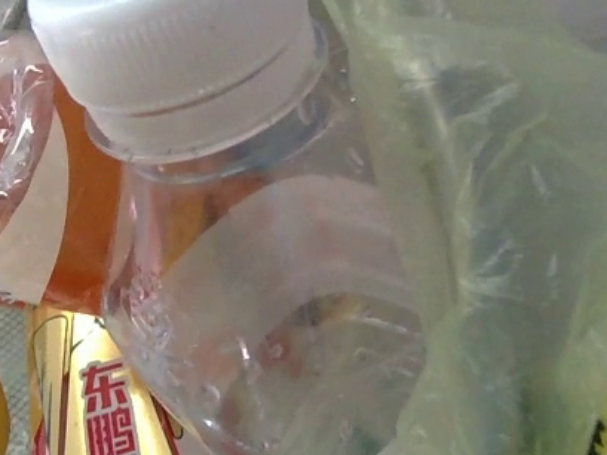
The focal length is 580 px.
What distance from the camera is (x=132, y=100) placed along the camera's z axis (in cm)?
8.4

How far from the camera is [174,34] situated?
0.079 metres

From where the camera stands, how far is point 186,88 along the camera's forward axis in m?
0.084

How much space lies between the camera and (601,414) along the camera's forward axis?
0.080 m

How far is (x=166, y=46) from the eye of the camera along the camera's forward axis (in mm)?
80

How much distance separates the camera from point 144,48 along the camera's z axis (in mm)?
79

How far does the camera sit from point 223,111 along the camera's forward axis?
8.8cm

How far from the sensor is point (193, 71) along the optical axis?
3.25 inches

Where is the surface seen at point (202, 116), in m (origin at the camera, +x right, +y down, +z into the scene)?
(-0.015, -0.017, 0.088)

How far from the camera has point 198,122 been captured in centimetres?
8.8
